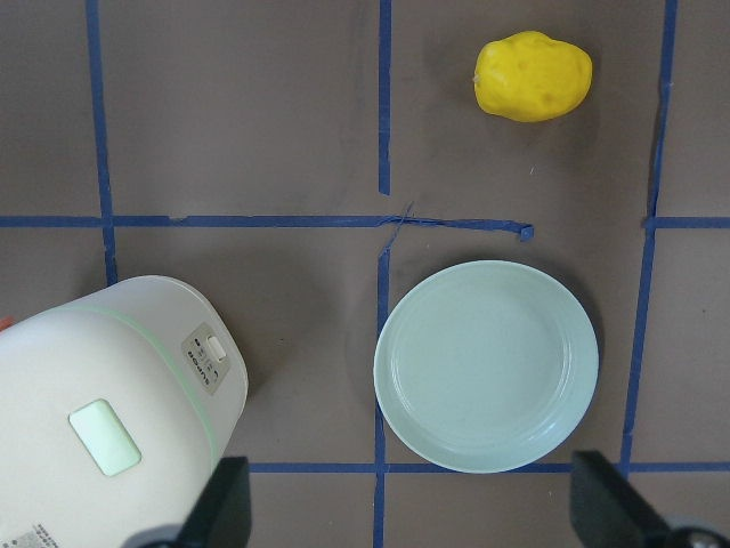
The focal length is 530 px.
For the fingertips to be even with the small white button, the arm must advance 24.8 centimeters.
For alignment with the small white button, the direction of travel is left.
